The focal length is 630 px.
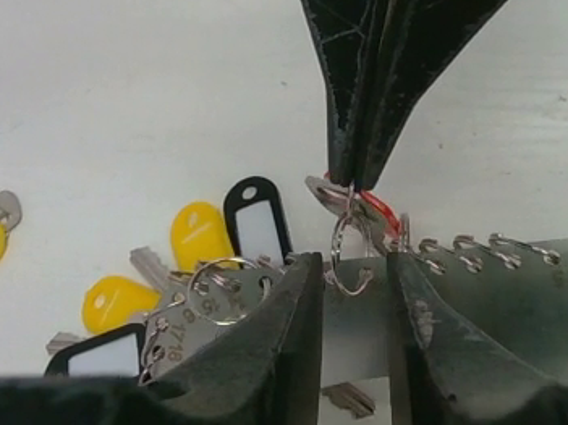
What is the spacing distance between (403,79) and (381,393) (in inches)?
4.37

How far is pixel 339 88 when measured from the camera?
120 mm

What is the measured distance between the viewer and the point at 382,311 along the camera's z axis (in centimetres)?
15.4

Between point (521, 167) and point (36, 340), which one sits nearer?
point (521, 167)

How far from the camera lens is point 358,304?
0.509 ft

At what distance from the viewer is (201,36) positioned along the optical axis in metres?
0.280

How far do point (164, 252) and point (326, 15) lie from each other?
0.506ft

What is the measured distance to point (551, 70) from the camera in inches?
8.41

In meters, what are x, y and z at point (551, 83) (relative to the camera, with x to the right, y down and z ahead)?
(0.094, -0.046, 0.212)

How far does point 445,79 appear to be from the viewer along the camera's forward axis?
0.747 ft

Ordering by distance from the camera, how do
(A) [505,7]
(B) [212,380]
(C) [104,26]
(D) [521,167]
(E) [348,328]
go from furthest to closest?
(C) [104,26]
(A) [505,7]
(D) [521,167]
(E) [348,328]
(B) [212,380]

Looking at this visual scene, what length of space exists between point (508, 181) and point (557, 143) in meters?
0.021

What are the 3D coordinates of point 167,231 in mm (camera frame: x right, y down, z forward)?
(-43, 7, 244)

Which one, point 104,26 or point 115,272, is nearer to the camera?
point 115,272

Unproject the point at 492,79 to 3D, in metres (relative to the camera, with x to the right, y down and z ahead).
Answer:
(0.076, -0.048, 0.220)

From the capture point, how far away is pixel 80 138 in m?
0.280

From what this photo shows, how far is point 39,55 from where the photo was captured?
1.021 ft

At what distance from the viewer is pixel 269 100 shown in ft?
0.828

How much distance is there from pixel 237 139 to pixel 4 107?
12.4 centimetres

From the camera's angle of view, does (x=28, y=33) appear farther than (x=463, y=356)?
Yes

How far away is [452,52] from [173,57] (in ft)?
0.639

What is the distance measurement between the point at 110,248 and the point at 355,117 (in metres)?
0.150

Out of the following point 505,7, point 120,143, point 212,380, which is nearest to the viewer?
point 212,380
